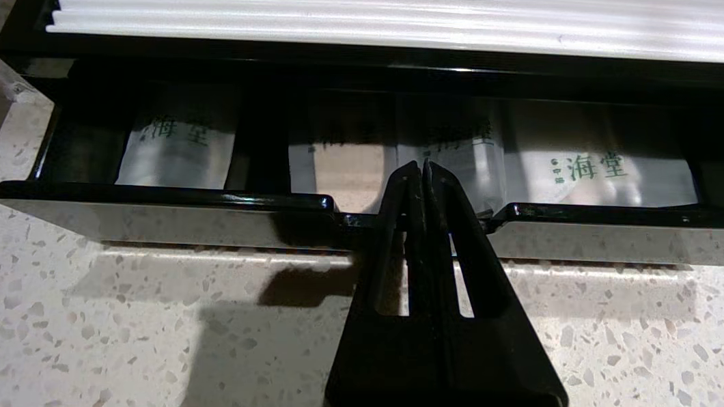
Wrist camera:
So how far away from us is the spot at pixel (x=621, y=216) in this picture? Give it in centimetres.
11.1 centimeters

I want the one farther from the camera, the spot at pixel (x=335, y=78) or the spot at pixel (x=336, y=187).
The spot at pixel (x=336, y=187)

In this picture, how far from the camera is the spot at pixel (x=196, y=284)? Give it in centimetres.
16.0 centimeters

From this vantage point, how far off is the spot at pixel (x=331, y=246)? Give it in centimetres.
15.0 centimeters

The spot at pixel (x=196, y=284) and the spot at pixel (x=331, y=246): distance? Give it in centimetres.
5.1 centimeters

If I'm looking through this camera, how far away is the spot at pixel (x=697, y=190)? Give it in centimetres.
14.3 centimeters

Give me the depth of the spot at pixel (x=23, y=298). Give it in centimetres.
16.1 centimeters

